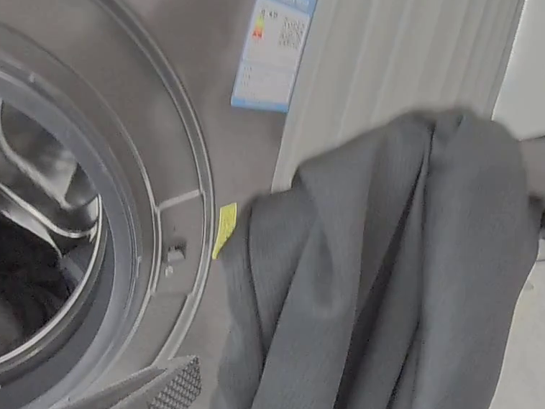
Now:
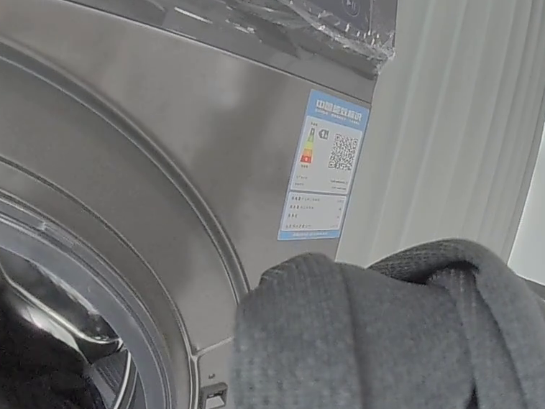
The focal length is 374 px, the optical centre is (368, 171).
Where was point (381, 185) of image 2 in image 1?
[342, 97]
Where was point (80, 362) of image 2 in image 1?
[53, 255]
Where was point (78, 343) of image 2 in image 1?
[52, 237]
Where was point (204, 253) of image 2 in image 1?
[167, 113]
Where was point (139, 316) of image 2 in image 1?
[111, 165]
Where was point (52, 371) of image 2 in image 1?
[27, 265]
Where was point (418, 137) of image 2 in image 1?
[380, 53]
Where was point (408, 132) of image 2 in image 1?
[371, 47]
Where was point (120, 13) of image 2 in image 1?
out of view
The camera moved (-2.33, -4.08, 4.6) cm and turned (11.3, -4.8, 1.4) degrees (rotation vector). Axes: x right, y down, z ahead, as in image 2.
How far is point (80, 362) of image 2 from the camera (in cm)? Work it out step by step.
In image 1: (53, 255)
Lens distortion: too large to triangulate
Estimated depth ~ 40.8 cm
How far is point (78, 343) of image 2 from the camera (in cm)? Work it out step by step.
In image 1: (52, 237)
Lens distortion: too large to triangulate
Estimated depth ~ 40.9 cm
